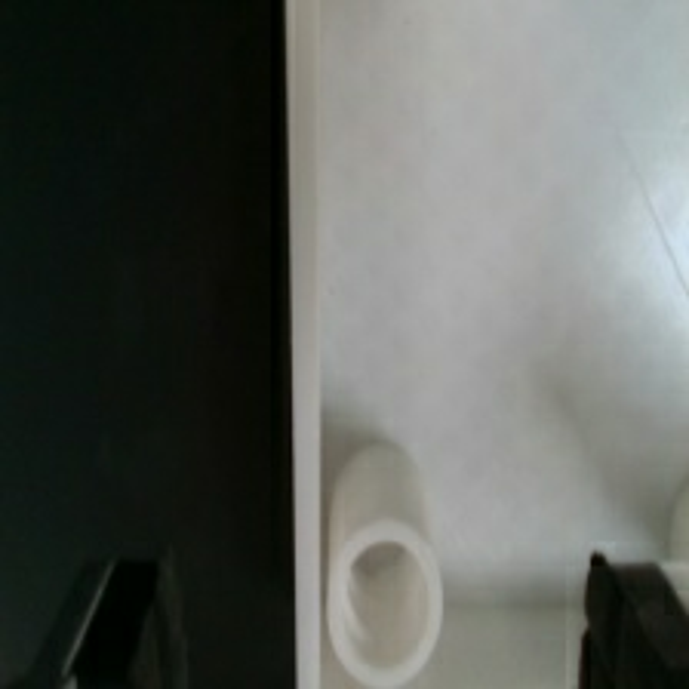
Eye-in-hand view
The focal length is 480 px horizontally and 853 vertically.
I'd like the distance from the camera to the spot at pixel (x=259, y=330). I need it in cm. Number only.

15

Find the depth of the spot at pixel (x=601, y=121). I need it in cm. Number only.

14

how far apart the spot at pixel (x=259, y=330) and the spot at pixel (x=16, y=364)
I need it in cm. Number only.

8

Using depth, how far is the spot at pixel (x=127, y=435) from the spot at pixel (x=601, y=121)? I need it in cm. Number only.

15

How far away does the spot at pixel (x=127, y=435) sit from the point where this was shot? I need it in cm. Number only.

16

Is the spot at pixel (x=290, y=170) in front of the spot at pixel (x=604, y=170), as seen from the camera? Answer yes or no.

yes

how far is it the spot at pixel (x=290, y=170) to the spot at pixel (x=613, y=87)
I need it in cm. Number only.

9

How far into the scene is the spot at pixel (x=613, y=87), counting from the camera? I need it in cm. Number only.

14

